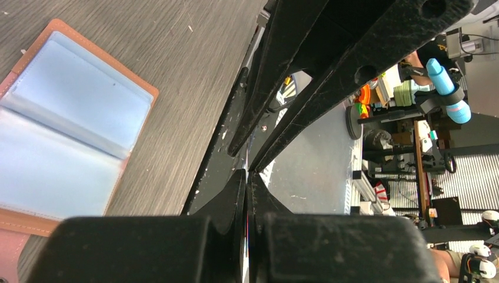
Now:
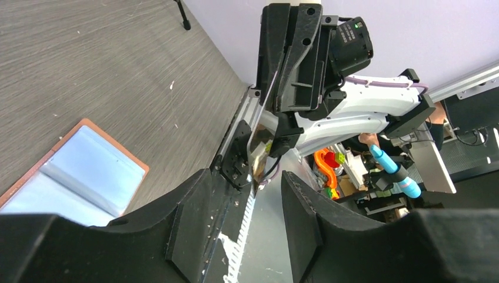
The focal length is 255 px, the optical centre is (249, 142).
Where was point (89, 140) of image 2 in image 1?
[68, 54]
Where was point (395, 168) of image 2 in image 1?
[451, 89]
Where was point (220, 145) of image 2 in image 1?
[246, 55]
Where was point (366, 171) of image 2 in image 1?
[400, 82]
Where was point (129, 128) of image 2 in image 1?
[126, 34]
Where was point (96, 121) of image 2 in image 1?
[74, 24]
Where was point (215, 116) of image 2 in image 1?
[240, 13]
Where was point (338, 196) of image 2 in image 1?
[367, 112]
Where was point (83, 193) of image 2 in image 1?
[74, 133]
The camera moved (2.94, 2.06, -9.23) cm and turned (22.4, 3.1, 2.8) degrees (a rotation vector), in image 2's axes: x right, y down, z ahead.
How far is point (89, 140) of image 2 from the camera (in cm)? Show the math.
In image 1: (68, 54)
Lens distortion: small
With the camera's turn undone = (68, 54) rotated by (-22.4, -3.1, -2.8) degrees = (54, 165)
Disparity in x = 54 - 89 = -35 px
Pixels from centre = 54 - 249 = -195 px
Depth = (focal length · move right - pixels from centre · move ahead) / disparity = (255 · 2.94 - (-195) · (-9.23)) / (-35) = (749.7 - 1799.85) / (-35) = -1050.15 / (-35) = 30.0 cm
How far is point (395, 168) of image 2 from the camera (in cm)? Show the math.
In image 1: (451, 89)
Lens distortion: small
With the camera's turn undone = (451, 89) rotated by (-22.4, -3.1, -2.8) degrees = (427, 181)
Disparity in x = 427 - 395 = 32 px
Pixels from centre = 427 - 249 = 178 px
Depth = (focal length · move right - pixels from centre · move ahead) / disparity = (255 · 2.94 - 178 · (-9.23)) / 32 = (749.7 - (-1642.94)) / 32 = 2392.64 / 32 = 74.8 cm
